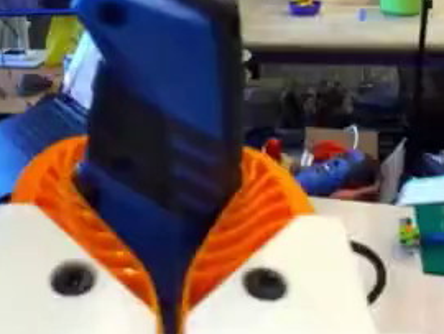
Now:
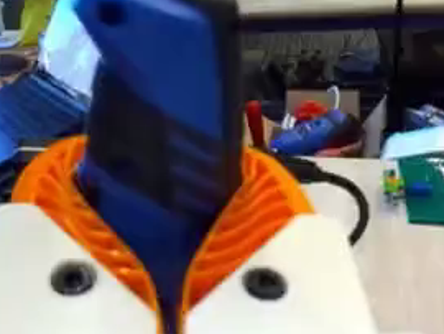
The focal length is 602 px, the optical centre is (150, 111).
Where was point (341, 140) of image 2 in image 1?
[358, 181]
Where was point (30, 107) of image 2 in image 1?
[51, 131]
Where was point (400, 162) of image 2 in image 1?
[416, 209]
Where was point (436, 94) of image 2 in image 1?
out of view
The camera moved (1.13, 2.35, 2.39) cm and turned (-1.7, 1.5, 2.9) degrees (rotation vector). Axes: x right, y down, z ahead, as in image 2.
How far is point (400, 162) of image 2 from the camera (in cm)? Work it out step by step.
In image 1: (416, 209)
Lens distortion: small
Without the rotation = (416, 209) rotated by (1.7, -1.5, -2.9) degrees = (400, 177)
Disparity in y = 177 - 162 = 15 px
Pixels from centre = 177 - 111 = 66 px
Depth = (focal length * move down - pixels from centre * move ahead) / disparity = (602 * 2.35 - 66 * 2.39) / 15 = (1414.7 - 157.74) / 15 = 1256.96 / 15 = 83.8 cm
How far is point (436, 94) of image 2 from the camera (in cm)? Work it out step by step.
In image 1: out of view, so can't triangulate
Estimated depth ~ 213.0 cm
